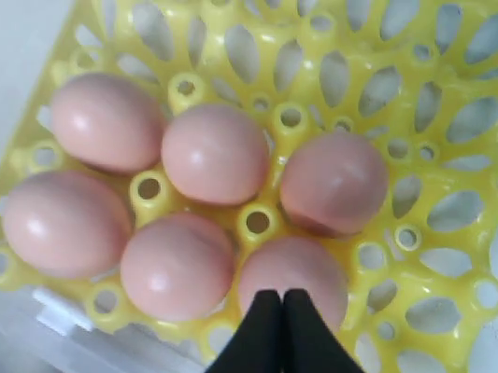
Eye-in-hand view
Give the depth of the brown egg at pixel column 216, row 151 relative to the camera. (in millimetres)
Approximately 172 mm.
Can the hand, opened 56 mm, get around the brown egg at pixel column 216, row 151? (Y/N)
Y
